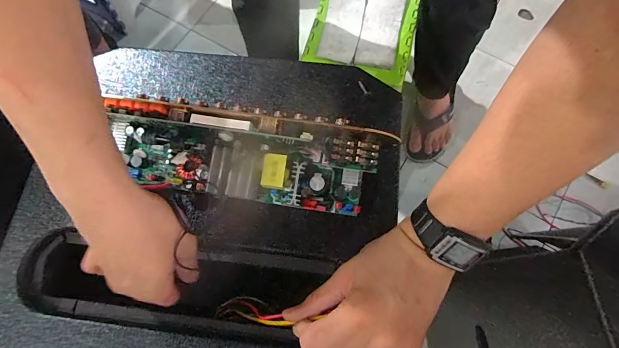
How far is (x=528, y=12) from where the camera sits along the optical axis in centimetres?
109.5

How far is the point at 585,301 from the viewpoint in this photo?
317 millimetres

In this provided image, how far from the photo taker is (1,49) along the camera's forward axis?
18.2cm

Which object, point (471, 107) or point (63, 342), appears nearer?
point (63, 342)

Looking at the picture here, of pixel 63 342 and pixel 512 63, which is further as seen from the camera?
pixel 512 63

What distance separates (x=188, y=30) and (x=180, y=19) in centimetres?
5.0

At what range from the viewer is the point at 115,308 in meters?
0.310

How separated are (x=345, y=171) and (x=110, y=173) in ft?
0.595

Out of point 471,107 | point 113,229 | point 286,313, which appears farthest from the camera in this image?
point 471,107

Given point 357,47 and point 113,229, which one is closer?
point 113,229

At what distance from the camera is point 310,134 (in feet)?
0.938

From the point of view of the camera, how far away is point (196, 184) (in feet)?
1.043

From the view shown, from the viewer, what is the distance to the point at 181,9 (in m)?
1.147

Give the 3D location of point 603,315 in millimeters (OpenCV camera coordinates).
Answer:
(246, 119, 292)

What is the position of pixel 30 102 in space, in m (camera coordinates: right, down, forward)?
(-0.154, -0.039, 0.192)

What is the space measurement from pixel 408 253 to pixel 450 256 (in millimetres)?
30

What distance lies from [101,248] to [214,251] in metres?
0.096

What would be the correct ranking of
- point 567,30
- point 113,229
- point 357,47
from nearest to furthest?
point 567,30 → point 113,229 → point 357,47

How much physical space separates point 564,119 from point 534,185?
4.4 cm

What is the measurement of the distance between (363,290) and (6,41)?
25.8 centimetres

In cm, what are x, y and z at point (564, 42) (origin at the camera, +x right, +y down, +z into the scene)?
(12.7, -6.6, 17.4)

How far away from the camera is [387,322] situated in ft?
0.779

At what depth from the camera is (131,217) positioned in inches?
9.21
